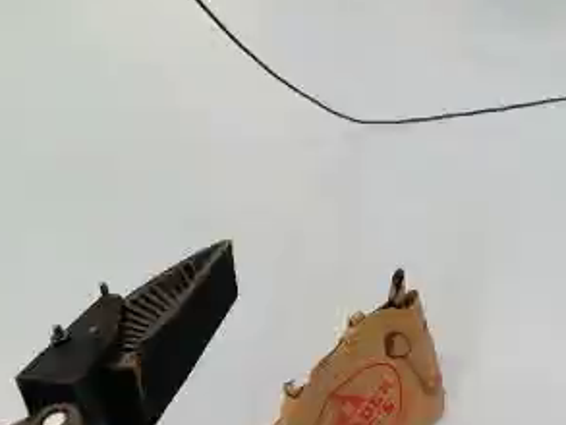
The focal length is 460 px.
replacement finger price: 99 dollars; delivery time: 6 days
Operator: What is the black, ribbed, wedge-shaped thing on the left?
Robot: A gripper finger
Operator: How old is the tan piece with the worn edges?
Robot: I can't tell its age from the photo.
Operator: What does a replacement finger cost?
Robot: 99 dollars
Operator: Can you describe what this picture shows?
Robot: A black ribbed gripper finger and a worn tan piece with red markings stand out against a plain pale background, with a thin dark line curving across the top.
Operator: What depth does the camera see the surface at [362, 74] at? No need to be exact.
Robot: 1.5 metres.
